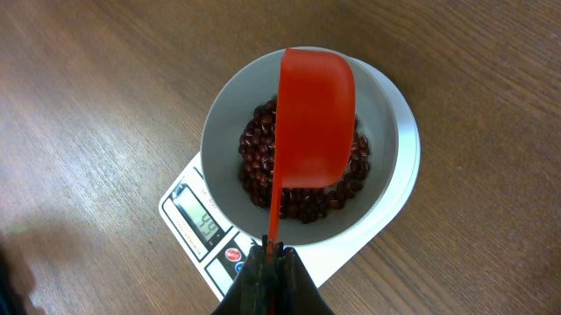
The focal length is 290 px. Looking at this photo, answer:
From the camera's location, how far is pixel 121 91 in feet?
1.103

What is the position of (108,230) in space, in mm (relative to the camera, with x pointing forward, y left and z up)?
(308, 185, -81)

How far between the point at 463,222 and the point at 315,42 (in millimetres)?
197

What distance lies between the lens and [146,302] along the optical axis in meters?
0.279

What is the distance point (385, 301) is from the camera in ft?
0.705

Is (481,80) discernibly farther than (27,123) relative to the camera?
No

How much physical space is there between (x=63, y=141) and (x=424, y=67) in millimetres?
412

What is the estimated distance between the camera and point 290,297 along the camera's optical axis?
0.201ft

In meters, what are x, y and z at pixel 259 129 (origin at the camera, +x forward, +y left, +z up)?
(0.210, 0.013, 0.020)

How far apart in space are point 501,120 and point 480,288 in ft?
0.405

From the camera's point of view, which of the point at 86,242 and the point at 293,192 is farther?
the point at 86,242

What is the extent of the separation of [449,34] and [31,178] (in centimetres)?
49.3

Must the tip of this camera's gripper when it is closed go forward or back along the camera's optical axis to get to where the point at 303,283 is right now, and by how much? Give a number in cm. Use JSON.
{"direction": "back", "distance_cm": 2.7}

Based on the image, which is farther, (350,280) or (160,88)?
(160,88)

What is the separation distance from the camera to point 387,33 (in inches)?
9.81

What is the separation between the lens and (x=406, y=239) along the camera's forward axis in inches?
8.57

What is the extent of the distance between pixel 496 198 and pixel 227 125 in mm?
201

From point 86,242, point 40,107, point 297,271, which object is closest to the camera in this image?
point 297,271

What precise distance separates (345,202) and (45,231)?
1.189 feet

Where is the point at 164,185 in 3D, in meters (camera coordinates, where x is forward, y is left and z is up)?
(0.295, 0.118, -0.029)

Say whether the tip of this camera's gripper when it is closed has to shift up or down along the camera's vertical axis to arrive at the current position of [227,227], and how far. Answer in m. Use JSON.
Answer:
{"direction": "down", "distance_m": 0.025}

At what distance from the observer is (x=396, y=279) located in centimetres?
21.5

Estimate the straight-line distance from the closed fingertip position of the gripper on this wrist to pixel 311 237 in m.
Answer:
0.073

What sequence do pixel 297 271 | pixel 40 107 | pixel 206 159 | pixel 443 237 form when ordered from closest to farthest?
pixel 297 271, pixel 206 159, pixel 443 237, pixel 40 107

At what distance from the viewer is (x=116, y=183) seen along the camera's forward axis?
0.316m

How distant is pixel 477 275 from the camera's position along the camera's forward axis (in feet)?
0.657

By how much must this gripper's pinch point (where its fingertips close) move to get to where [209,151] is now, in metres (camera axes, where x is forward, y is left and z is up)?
(0.094, 0.045, 0.038)
